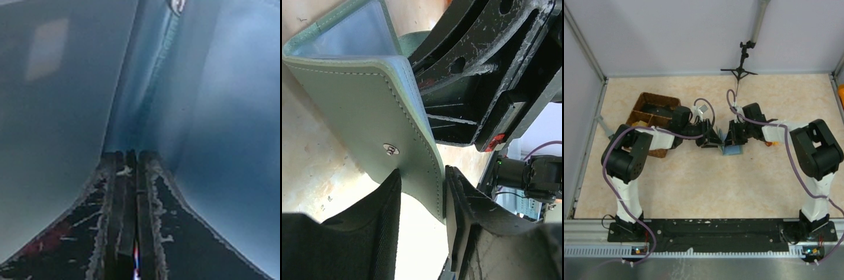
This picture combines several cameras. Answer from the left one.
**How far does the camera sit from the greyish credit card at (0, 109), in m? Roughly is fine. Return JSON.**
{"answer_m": 0.11}

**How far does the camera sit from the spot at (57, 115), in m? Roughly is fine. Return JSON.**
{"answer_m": 0.13}

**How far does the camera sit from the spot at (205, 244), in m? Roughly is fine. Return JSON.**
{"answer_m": 0.09}

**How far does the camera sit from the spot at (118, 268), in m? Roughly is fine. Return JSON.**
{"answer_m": 0.09}

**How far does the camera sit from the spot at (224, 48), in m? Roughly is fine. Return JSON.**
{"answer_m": 0.13}

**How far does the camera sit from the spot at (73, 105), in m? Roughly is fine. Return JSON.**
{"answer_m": 0.13}

